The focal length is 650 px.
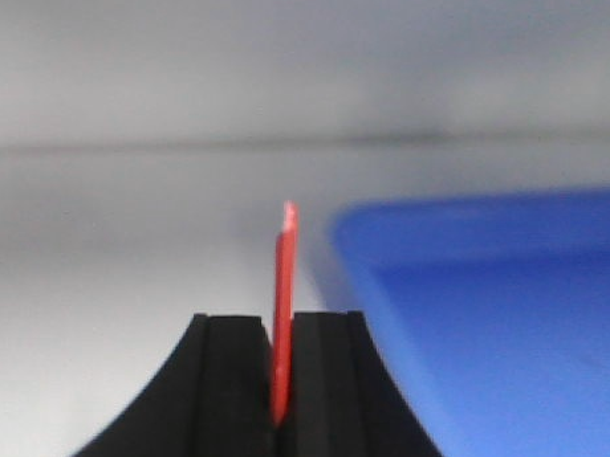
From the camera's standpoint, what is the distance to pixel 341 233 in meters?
0.355

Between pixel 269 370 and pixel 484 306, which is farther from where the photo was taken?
pixel 484 306

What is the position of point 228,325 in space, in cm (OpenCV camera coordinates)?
(-1.3, 1.6, 11.2)

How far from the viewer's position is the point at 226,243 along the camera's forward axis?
0.395m

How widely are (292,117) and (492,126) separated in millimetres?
174

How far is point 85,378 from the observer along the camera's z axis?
301 mm

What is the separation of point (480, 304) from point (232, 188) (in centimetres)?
18.2

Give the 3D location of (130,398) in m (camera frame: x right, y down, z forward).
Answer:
(-0.078, 0.076, 0.297)

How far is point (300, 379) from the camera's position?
9.6 cm

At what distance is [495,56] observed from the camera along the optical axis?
515 millimetres

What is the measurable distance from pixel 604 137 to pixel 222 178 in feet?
1.097

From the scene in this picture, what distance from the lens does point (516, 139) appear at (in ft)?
1.809

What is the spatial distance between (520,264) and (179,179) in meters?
0.229

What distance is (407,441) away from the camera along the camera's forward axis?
8.5 cm

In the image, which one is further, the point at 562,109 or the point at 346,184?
the point at 562,109

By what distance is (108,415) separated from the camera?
288 millimetres

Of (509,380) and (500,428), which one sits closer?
(500,428)

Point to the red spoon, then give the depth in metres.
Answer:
[288,251], 0.107 metres
